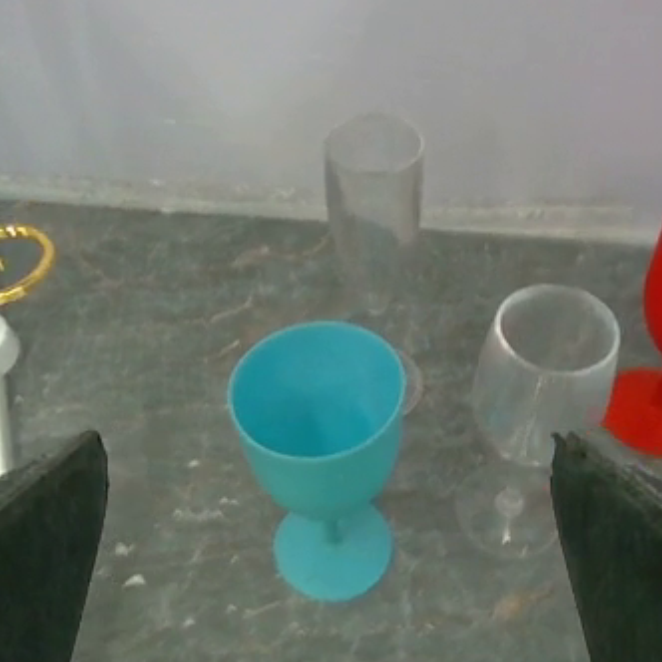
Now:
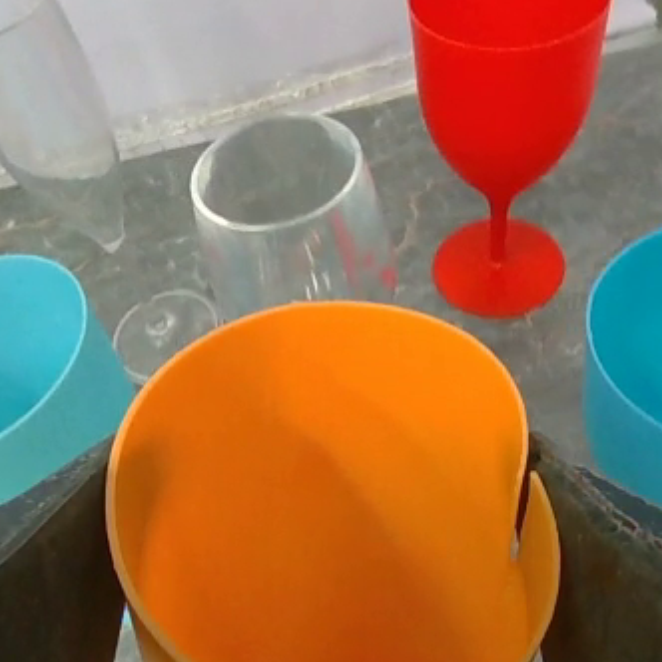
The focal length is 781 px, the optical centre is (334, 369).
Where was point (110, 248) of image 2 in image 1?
[375, 312]
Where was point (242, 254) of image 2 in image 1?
[517, 381]
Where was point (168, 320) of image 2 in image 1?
hidden
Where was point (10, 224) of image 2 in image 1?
[265, 249]
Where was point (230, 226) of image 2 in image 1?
[518, 360]
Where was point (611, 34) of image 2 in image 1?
out of view
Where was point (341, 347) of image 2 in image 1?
hidden
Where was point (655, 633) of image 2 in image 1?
on the gripper
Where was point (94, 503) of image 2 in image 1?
on the gripper
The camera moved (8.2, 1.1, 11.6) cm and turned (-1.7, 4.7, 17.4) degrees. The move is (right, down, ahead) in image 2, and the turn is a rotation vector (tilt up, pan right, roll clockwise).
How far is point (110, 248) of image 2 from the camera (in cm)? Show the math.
Match in image 1: (375, 312)
Lens distortion: small
Corrected for the turn = (375, 312) rotated by (1.7, -4.7, -17.4) degrees = (289, 289)
Parallax in x = 289 − 110 = 179 px
Pixels from centre = 289 − 334 = -45 px
Depth = (focal length × move right − pixels from centre × move ahead) / parallax = (781 × 8.2 − (-45) × 11.6) / 179 = (6404.2 − (-522)) / 179 = 6926.2 / 179 = 38.7 cm
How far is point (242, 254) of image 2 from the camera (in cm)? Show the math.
Match in image 1: (517, 381)
Lens distortion: small
Corrected for the turn = (517, 381) rotated by (1.7, -4.7, -17.4) degrees = (443, 313)
Parallax in x = 443 − 242 = 201 px
Pixels from centre = 443 − 334 = 109 px
Depth = (focal length × move right − pixels from centre × move ahead) / parallax = (781 × 8.2 − 109 × 11.6) / 201 = (6404.2 − 1264.4) / 201 = 5139.8 / 201 = 25.6 cm
